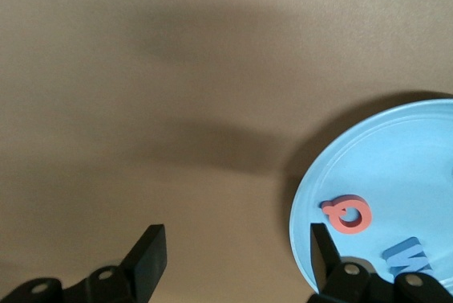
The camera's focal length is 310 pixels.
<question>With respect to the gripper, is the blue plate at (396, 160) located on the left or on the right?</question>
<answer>My answer: right.</answer>
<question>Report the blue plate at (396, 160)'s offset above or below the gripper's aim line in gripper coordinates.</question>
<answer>It's 2.2 cm up.</answer>
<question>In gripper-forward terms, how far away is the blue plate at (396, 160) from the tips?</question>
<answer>Something like 6.8 cm.</answer>
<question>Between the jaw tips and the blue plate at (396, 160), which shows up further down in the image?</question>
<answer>In the image, the jaw tips appear further down.</answer>
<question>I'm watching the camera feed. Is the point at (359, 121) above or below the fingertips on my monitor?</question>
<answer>In the picture, the point at (359, 121) is above the fingertips.</answer>
